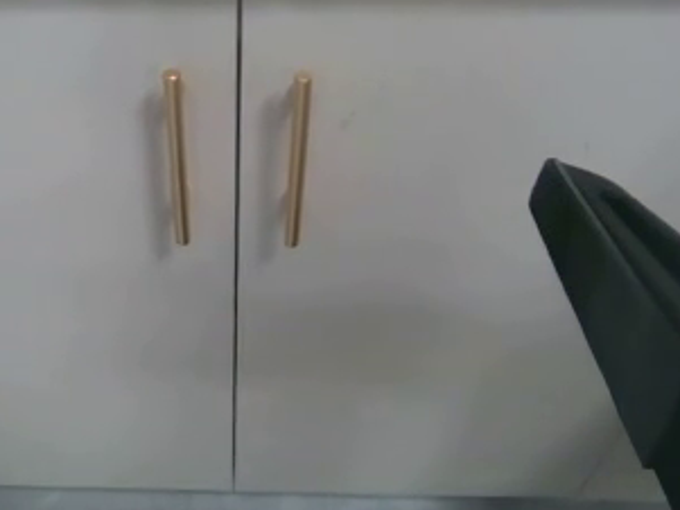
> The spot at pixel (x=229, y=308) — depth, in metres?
0.669 m.
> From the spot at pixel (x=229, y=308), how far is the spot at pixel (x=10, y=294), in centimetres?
19.7 cm.
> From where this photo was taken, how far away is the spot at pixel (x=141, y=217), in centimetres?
57.2 cm.
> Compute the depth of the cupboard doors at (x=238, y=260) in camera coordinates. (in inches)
24.5 in.
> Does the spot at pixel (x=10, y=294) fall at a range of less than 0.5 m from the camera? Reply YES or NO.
NO.
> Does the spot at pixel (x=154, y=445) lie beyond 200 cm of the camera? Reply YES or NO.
NO.
